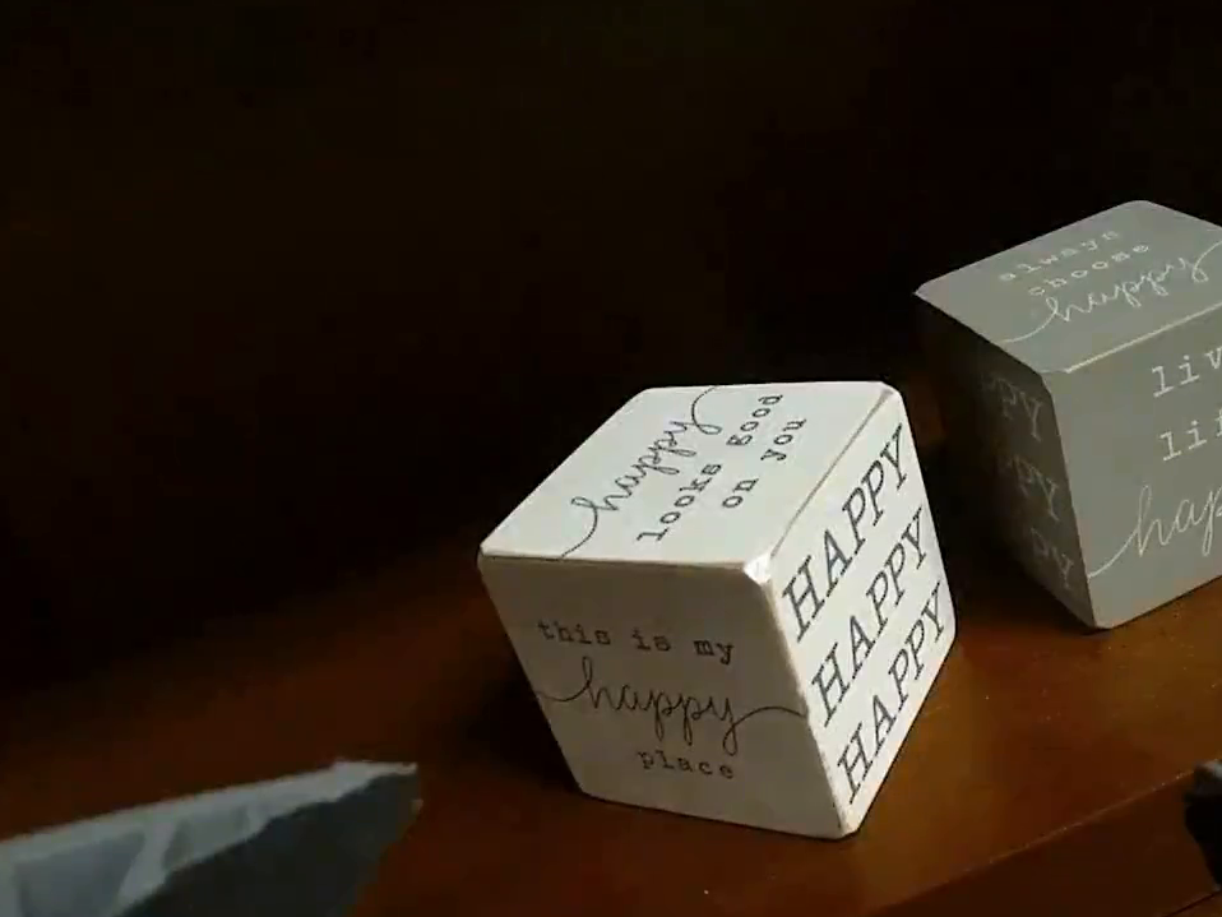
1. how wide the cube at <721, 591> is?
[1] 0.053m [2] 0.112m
2
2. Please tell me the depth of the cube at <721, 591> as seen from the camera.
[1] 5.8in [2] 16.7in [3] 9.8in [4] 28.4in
3
